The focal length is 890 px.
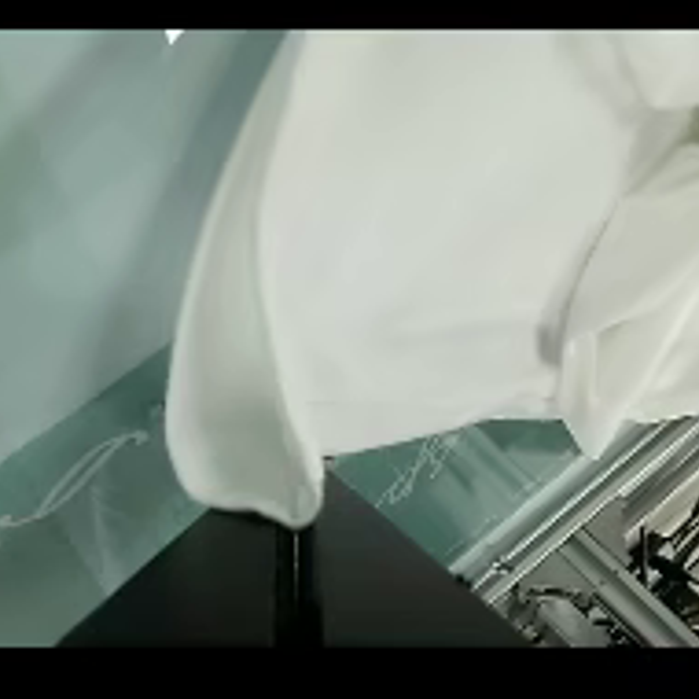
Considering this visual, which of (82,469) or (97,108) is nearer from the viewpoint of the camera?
(97,108)

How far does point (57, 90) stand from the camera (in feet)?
0.374

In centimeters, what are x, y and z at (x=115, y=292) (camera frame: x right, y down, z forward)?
(-3.9, -1.0, 14.6)

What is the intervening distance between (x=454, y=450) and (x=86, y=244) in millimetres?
194

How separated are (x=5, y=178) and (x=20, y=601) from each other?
0.109 meters

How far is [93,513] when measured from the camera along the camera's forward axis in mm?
186

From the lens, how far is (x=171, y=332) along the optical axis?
164mm

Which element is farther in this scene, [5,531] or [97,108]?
[5,531]

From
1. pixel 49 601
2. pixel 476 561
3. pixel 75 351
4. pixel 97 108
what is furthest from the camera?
pixel 476 561

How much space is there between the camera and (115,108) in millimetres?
122

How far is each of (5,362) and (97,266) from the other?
2.2cm

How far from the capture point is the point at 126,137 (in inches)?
4.99

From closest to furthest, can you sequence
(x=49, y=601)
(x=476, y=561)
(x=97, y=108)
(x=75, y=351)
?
(x=97, y=108)
(x=75, y=351)
(x=49, y=601)
(x=476, y=561)

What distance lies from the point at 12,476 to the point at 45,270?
0.048 meters

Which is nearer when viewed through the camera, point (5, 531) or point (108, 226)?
point (108, 226)

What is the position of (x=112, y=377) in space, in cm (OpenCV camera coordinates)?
(-4.3, 0.5, 16.0)

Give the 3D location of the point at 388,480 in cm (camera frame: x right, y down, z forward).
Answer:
(1.2, 4.2, 28.5)

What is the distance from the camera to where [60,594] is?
0.199 meters

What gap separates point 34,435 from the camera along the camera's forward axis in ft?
0.515

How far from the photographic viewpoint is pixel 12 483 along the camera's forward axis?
0.162 metres

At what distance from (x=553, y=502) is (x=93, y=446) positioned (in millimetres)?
327

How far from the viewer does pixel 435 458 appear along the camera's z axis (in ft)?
0.982
